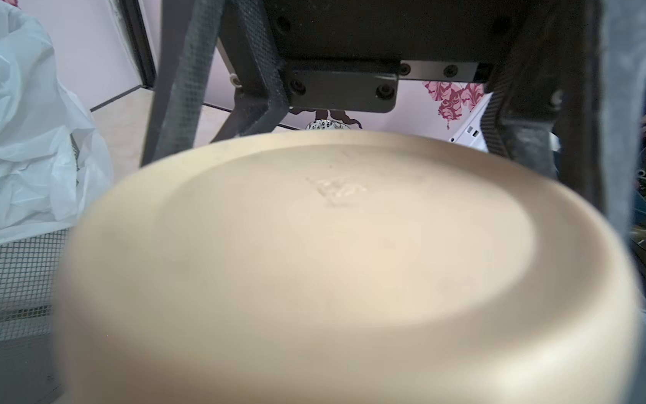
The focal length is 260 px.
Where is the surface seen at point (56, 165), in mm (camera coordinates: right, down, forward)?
(-178, -23, 181)

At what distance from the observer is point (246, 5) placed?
0.084m

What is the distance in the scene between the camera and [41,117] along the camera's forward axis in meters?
0.174

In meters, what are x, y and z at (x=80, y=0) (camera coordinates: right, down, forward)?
(-0.540, -0.422, 0.578)

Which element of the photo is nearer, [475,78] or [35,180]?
[475,78]

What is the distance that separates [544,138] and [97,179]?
0.291 meters

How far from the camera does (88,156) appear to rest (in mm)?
213

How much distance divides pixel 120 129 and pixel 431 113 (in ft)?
2.474

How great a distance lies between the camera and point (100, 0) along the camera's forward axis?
0.616 meters

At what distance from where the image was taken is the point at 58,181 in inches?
7.11

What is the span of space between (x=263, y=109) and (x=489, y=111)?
0.090m

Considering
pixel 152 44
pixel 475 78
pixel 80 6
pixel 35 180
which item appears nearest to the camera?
pixel 475 78

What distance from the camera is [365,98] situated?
0.110 metres

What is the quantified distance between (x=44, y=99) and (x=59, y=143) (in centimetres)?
2.7

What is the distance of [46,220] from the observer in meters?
0.176

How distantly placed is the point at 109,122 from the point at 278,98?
2.201ft

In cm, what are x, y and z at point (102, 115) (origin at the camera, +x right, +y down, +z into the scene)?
(-50.2, -18.6, 60.3)

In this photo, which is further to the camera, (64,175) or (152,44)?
(152,44)

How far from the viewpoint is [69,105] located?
21.1 cm

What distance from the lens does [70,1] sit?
0.563 metres

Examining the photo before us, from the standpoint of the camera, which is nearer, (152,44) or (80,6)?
(80,6)

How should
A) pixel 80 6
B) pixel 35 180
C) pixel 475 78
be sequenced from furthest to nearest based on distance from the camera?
pixel 80 6, pixel 35 180, pixel 475 78

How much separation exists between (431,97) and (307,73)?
65.3 centimetres
